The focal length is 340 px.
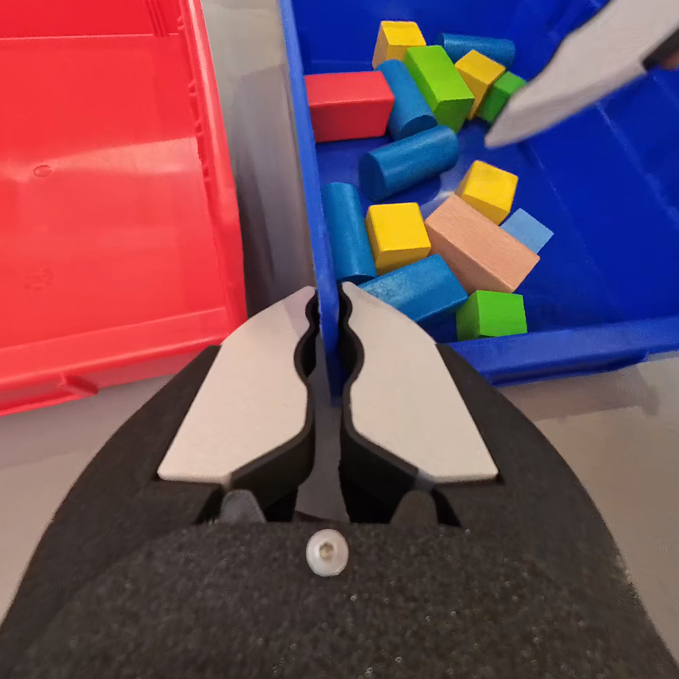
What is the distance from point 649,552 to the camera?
17.7 centimetres

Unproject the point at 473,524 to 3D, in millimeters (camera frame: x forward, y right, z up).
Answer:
(59, 22, -29)

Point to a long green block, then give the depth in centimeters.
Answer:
[439,85], 22.1 centimeters

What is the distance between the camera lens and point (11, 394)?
11.9 centimetres

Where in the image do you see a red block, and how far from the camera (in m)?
(349, 105), 0.209 m

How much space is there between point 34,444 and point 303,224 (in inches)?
6.88

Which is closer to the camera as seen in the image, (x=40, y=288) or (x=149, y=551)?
(x=149, y=551)

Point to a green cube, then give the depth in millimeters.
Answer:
[492, 315], 172 millimeters

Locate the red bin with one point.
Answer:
(57, 172)

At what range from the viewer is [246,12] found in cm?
27.8

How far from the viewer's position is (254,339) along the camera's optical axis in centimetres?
9.7

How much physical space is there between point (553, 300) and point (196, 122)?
216 mm

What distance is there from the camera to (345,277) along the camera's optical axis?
0.17m

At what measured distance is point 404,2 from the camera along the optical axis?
0.767 feet

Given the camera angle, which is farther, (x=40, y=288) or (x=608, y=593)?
(x=40, y=288)

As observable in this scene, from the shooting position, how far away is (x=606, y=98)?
0.21 meters

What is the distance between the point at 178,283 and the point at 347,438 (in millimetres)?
153

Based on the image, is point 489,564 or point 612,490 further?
point 612,490

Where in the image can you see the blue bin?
(631, 216)

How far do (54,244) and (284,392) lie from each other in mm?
188

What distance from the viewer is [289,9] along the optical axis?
0.432 feet

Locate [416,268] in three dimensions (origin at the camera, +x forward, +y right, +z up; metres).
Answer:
(0.174, 0.039, 0.038)

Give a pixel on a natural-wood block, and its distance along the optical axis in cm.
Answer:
[481, 244], 18.3 cm
